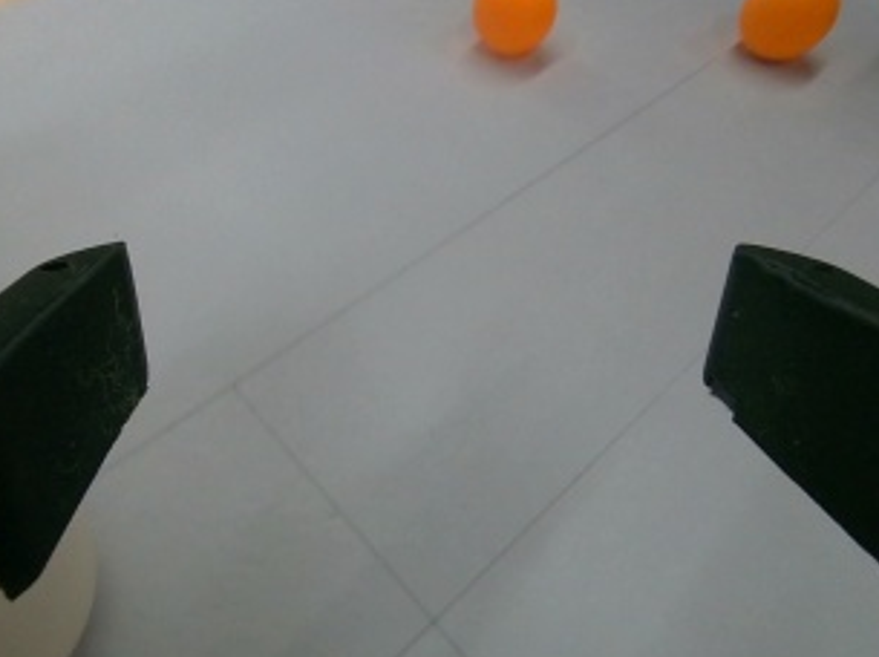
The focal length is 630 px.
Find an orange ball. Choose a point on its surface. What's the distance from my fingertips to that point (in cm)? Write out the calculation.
Where the fingertips would meet: at (413, 298), depth: about 10.8 cm
Orange ball: at (502, 15), depth: about 28.7 cm
Forward = object depth - fingertip depth = 28.7 - 10.8 = 17.9 cm
Right of the fingertips: about 4.9 cm
Down from the fingertips: about -13.9 cm
Distance = sqrt(forward^2 + right^2 + down^2) = sqrt(17.9^2 + 4.9^2 + (-13.9)^2) = 23.2 cm
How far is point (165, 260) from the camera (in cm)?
22.9
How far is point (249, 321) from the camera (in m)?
0.213
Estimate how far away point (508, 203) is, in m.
0.249
